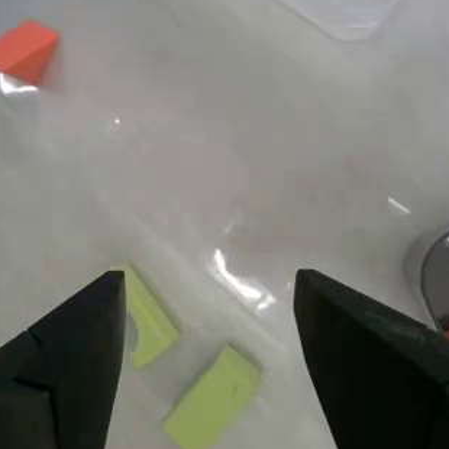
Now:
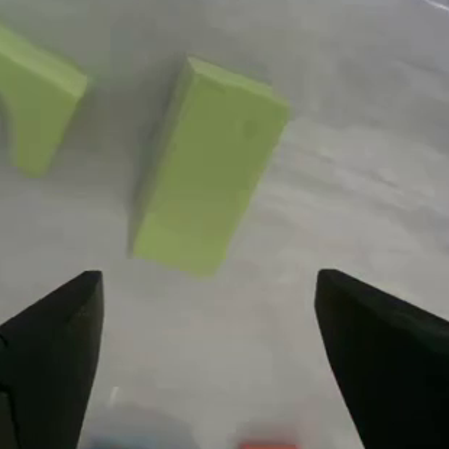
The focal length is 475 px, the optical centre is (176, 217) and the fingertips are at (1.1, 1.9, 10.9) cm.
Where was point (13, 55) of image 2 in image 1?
[151, 319]
